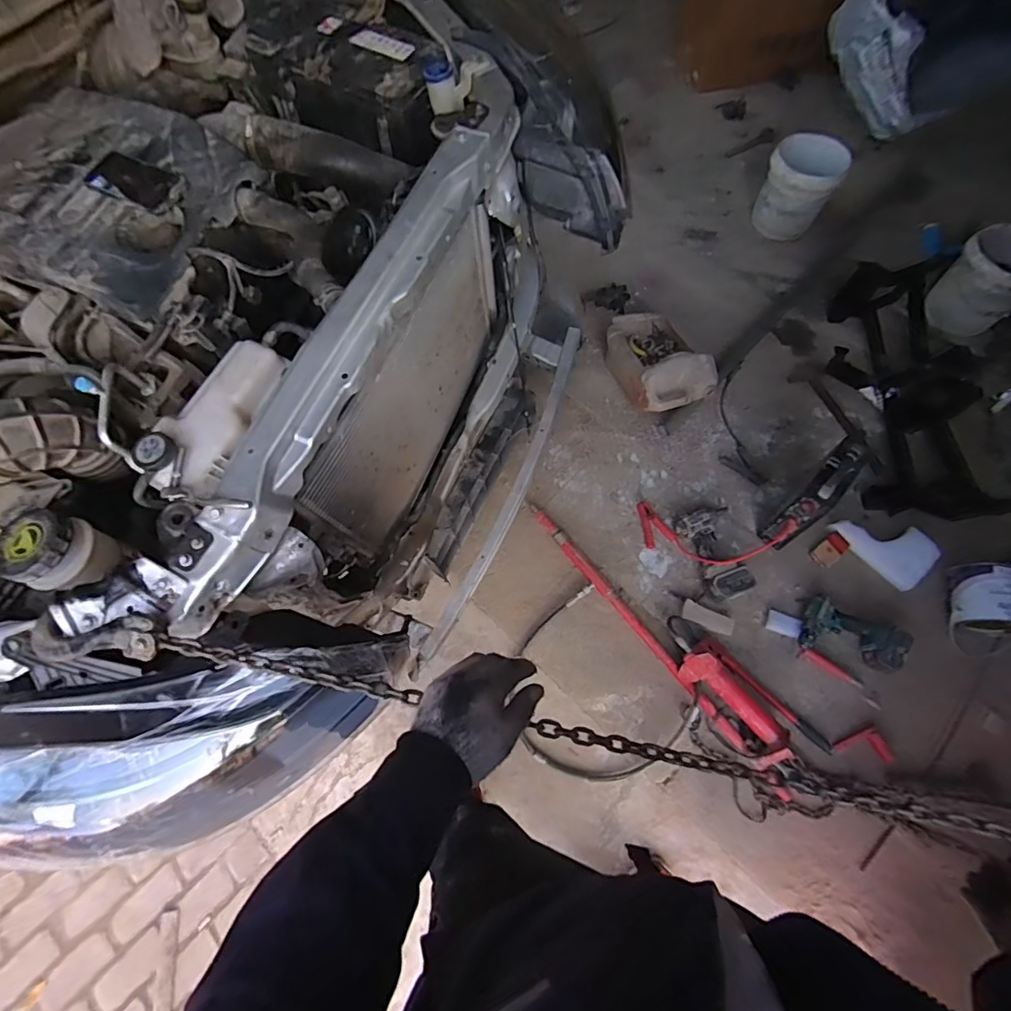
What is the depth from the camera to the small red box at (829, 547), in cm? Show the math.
Edges: (816, 563), (843, 537)
Physical size parallel to the image plane ≈ 10.7 cm
Apparent size = √((843 − 816)² + (563 − 537)²) = 37 px
Focal length ≈ 510 px
Distance = focal length × physical size ÷ apparent size = 510 × 10.7 ÷ 37 = 147.5 cm
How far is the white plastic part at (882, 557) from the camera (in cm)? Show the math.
Edges: (838, 521), (916, 587)
Physical size parallel to the image plane ≈ 28.3 cm
Apparent size = √((916 − 838)² + (587 − 521)²) = 102 px
Distance = focal length × physical size ÷ apparent size = 510 × 28.3 ÷ 102 = 141.5 cm
